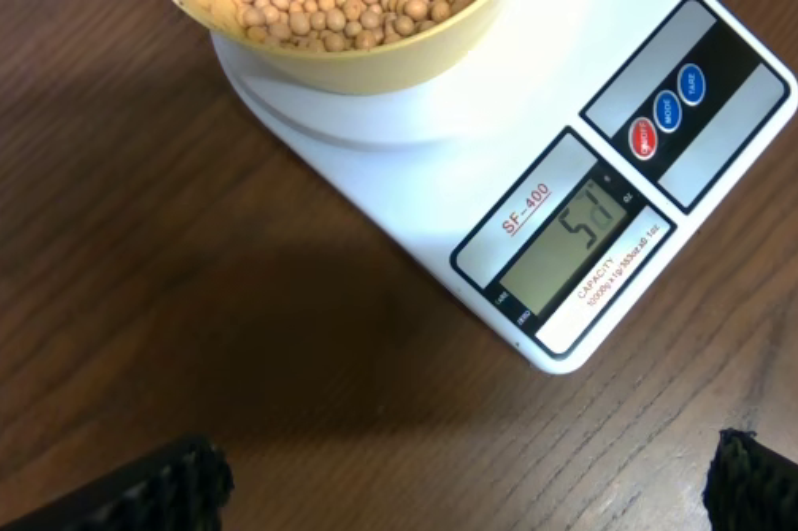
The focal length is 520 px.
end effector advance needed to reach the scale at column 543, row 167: 5 inches
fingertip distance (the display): 5 inches
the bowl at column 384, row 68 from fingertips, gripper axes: left 1 inch, up 2 inches, forward 4 inches
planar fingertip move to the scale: right 1 inch, up 1 inch
